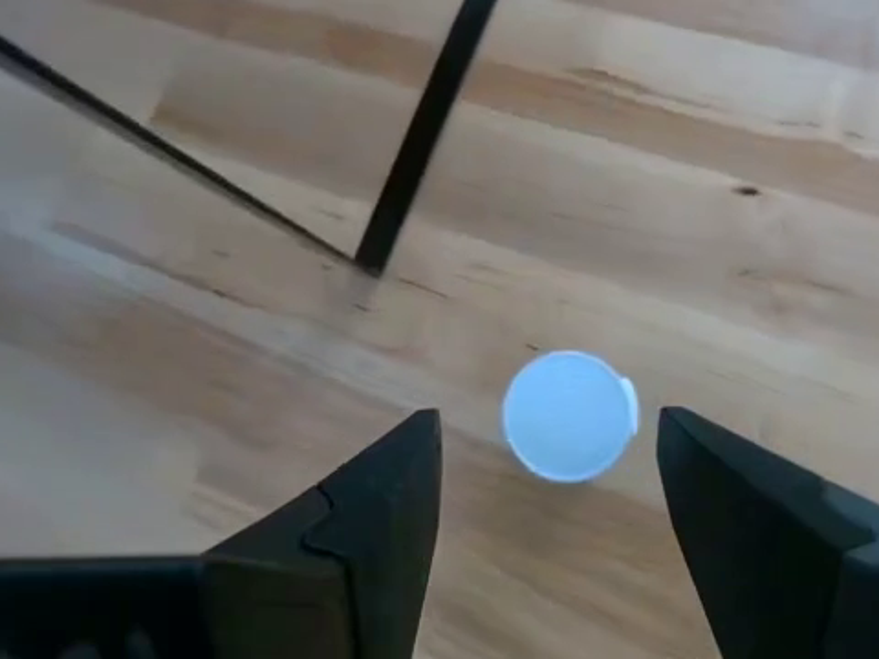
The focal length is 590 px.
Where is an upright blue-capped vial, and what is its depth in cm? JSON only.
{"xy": [572, 416], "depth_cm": 11.8}
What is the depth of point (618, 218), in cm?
18.9
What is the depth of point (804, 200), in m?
0.18
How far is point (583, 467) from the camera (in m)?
0.12
